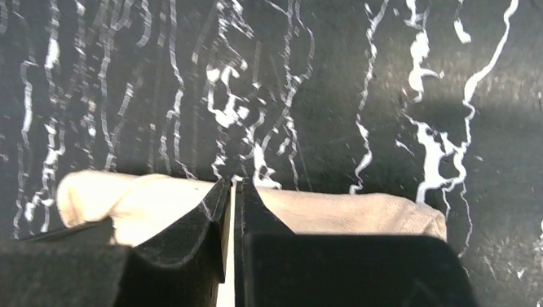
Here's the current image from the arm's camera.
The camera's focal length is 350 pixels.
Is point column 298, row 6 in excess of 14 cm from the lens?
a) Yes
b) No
a
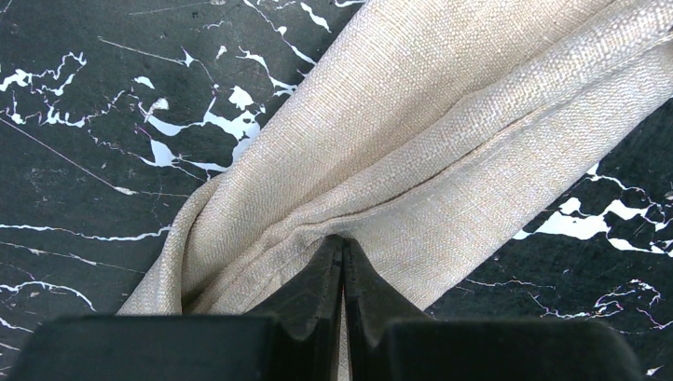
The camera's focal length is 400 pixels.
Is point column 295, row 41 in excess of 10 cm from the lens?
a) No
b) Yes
b
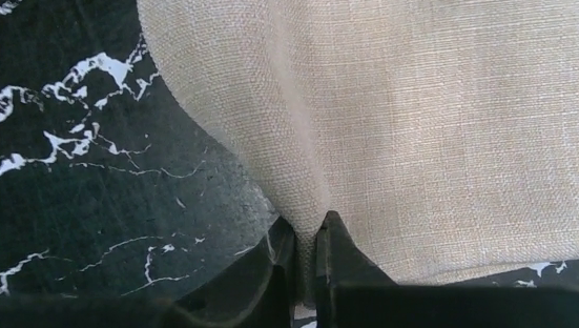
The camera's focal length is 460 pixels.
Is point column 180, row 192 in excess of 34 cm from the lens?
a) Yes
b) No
b
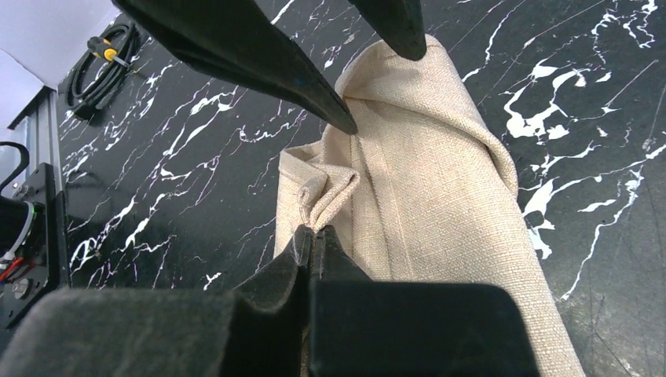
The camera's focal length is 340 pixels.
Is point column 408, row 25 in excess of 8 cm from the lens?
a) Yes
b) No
a
